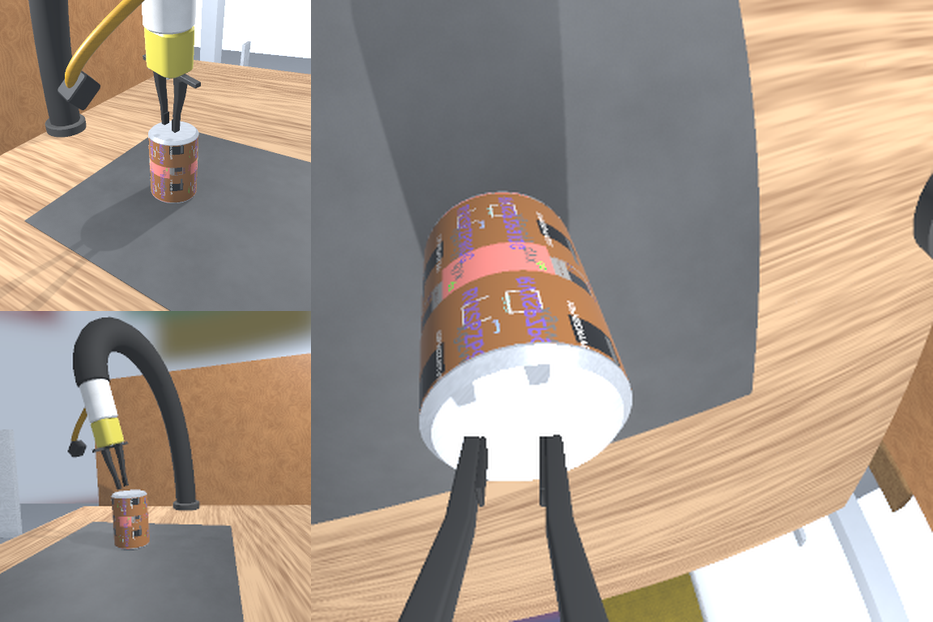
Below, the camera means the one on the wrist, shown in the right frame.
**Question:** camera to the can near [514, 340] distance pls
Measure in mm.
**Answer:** 129

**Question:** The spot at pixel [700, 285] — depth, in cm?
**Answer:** 28.4

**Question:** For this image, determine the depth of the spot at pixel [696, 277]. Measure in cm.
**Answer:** 27.9

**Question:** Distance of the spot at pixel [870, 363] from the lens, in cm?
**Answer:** 42.0

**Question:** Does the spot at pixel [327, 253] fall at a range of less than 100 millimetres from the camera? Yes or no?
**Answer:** no

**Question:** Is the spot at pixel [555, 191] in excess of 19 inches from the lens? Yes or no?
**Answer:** no

